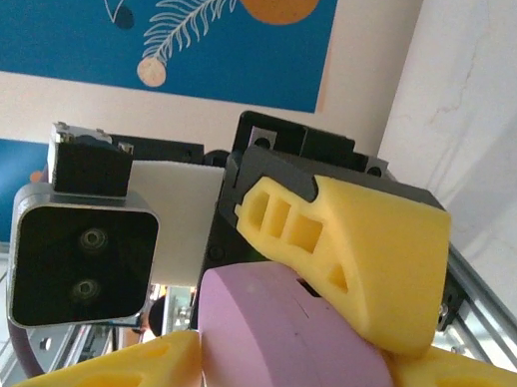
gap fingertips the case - 2.8 centimeters
